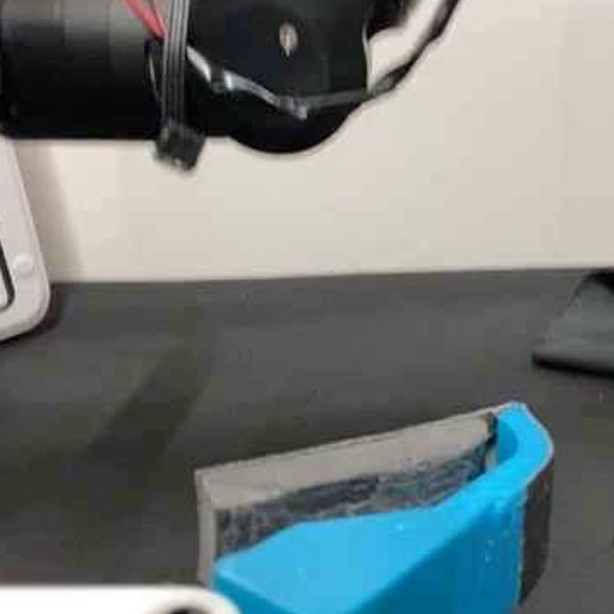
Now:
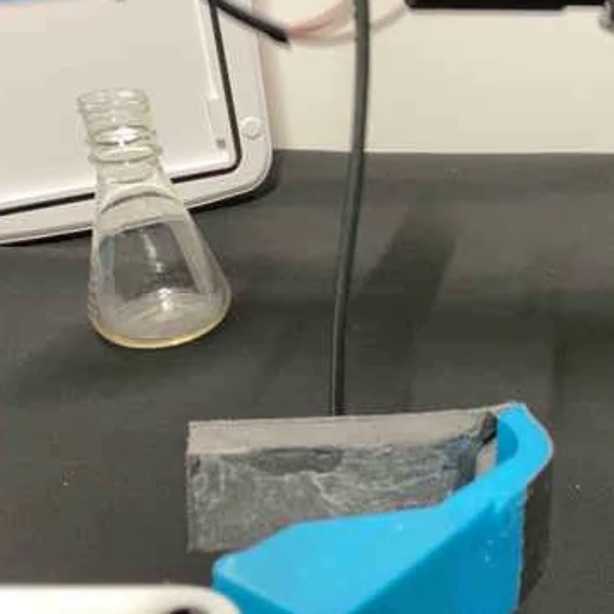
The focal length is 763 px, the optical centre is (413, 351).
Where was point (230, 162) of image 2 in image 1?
[2, 301]
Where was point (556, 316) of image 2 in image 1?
[309, 441]
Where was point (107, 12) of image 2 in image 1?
out of view
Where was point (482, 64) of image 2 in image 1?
[264, 195]
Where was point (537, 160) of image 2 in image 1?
[327, 280]
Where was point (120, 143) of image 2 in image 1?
out of view
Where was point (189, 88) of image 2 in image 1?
out of view
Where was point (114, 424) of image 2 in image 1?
out of view
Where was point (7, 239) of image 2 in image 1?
out of view
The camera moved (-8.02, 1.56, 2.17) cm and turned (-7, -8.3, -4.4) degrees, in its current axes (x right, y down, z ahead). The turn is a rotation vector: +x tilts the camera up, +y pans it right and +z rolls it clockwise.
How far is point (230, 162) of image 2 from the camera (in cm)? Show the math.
Same point in image 1: (2, 301)
Lens distortion: too large to triangulate
Estimated depth ≈ 61.6 cm
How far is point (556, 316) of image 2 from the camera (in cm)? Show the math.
Same point in image 1: (309, 441)
Lens distortion: small
With the camera's turn undone = (309, 441) rotated by (7, 8.3, 4.4) degrees = (418, 343)
Shift in x = 418 − 556 = -138 px
Pixels from centre = 418 − 413 = 5 px
Depth = (focal length × move right − pixels from centre × move ahead) ÷ shift = (763 × (-8.02) − 5 × 2.17) ÷ (-138) = (-6119.26 − 10.85) ÷ (-138) = -6130.11 ÷ (-138) = 44.4 cm
